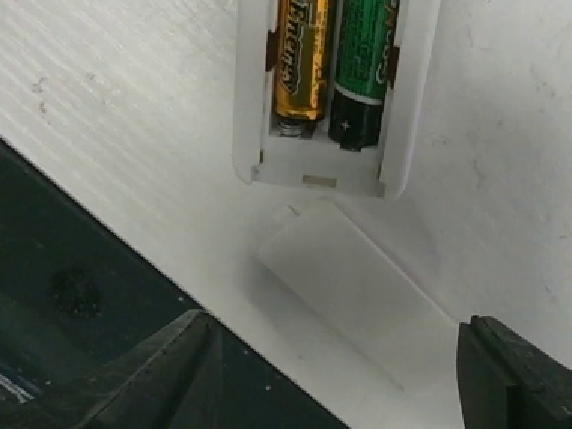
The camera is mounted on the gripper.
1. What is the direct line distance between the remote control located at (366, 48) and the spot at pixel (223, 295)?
3.2 inches
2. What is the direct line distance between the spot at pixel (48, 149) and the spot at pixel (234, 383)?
3.1 inches
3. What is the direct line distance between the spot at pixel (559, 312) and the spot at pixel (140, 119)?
4.4 inches
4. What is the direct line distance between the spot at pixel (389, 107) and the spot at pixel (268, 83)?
0.9 inches
